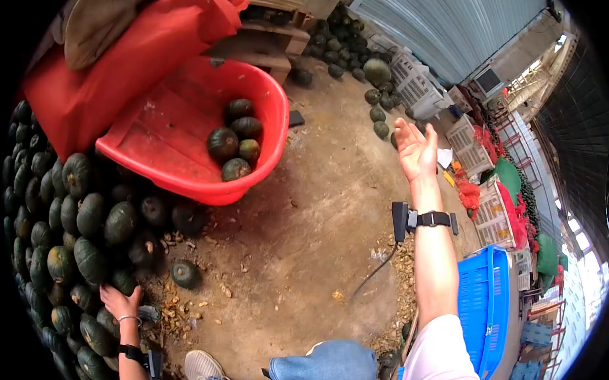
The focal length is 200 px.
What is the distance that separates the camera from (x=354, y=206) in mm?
799

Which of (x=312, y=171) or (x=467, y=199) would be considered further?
(x=467, y=199)

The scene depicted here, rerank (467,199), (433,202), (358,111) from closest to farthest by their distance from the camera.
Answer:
(433,202), (358,111), (467,199)

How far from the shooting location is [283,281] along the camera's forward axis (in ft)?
1.855

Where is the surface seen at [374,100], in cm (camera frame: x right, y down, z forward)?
(44.3, -58.0, 116.3)

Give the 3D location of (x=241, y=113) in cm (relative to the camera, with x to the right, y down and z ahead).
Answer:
(-20.3, -24.5, 59.7)

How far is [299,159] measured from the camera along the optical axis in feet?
2.563

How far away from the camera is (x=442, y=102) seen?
4.235 ft

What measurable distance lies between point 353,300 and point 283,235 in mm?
339

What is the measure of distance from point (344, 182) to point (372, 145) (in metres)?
0.343

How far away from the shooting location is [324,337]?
1.736 ft

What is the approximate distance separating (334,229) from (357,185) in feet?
0.789

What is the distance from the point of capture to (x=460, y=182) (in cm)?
137.7

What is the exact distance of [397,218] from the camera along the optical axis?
32.1 cm

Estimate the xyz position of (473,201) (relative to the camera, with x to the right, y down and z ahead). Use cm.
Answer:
(141.1, 9.9, 126.2)

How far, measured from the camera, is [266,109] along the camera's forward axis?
617mm

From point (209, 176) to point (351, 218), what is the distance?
1.751 ft

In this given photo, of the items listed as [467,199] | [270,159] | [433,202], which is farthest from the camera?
[467,199]

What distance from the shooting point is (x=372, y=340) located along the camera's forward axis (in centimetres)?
57.4

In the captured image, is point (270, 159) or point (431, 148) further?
point (270, 159)

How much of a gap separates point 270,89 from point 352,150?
0.502 meters

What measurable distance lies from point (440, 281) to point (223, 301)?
0.518m

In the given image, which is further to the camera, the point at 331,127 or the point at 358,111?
the point at 358,111
